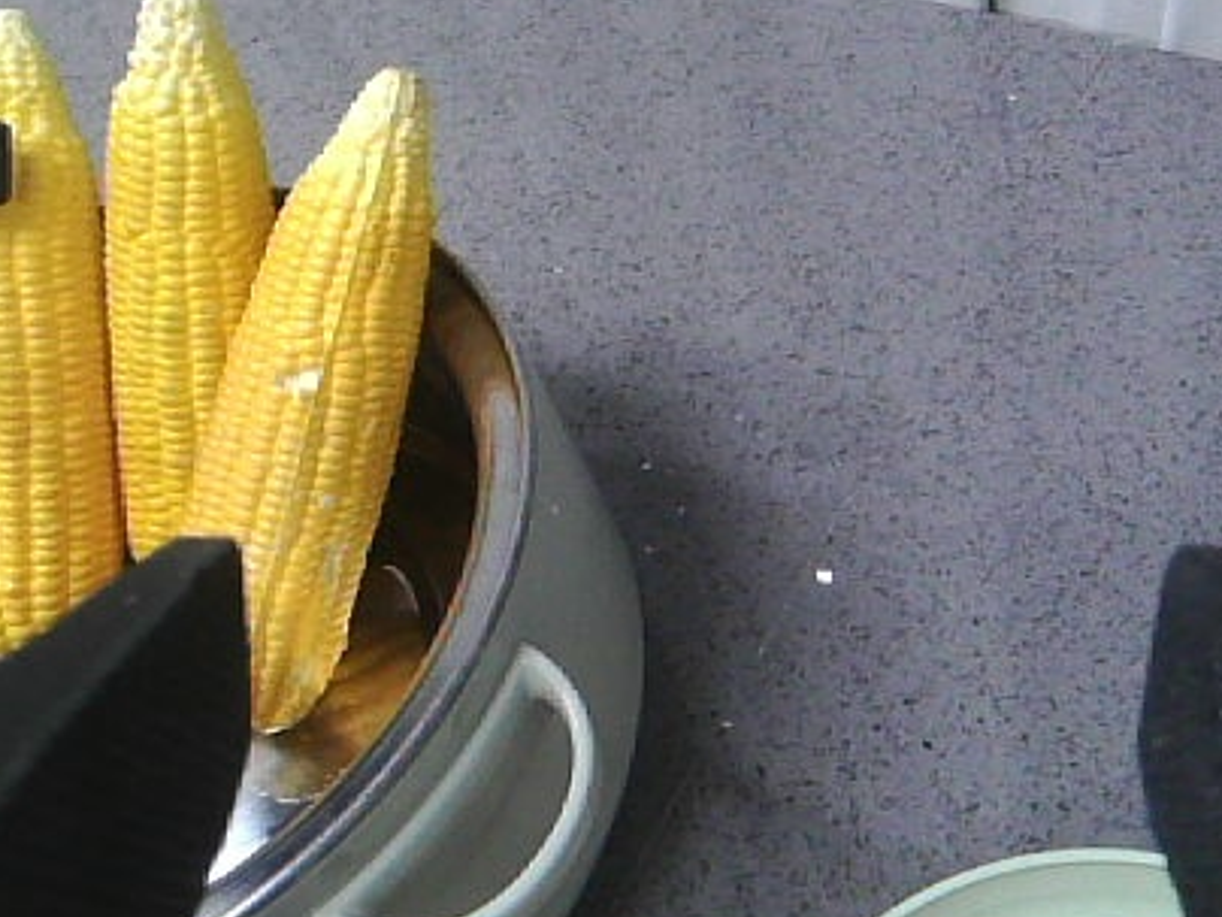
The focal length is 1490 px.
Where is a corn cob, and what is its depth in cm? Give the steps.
Position in the image: (189, 192)
Edge pixels: (107, 260), (258, 260)
Size in the image = 258 - 107 = 151 px
Real size ≈ 3.9 cm
Distance = focal length · real size / size in the image = 1490 · 3.9 / 151 = 38.5 cm
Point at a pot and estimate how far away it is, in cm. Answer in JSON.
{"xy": [412, 842], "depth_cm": 31.7}
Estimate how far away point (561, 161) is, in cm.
63.6
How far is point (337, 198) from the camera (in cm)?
37.7
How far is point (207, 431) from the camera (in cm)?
39.3
